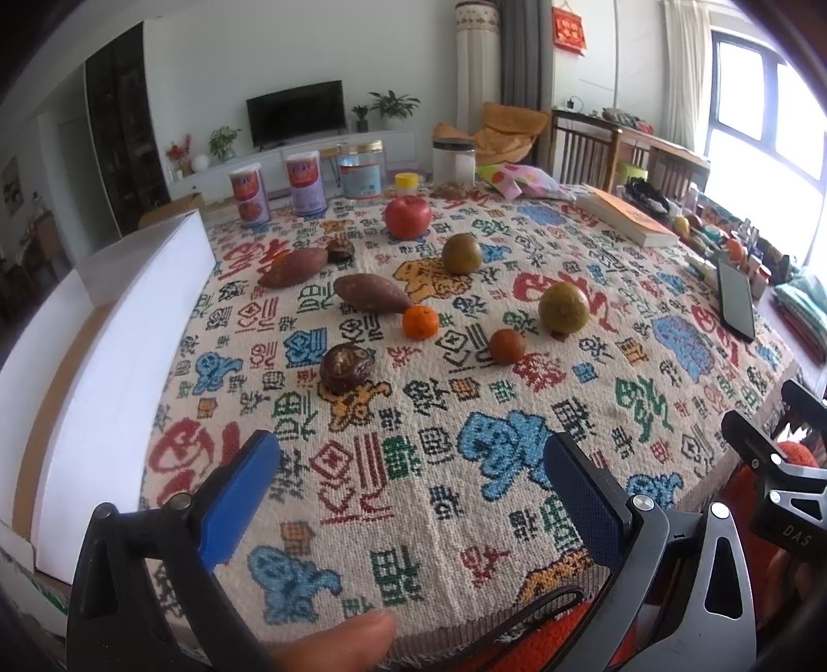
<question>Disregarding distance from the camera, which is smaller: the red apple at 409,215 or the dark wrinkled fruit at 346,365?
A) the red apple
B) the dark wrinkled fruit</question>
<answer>B)</answer>
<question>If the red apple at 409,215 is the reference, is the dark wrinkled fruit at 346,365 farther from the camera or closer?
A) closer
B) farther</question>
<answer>A)</answer>
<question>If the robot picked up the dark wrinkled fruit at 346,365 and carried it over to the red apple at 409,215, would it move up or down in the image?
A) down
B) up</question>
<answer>B)</answer>
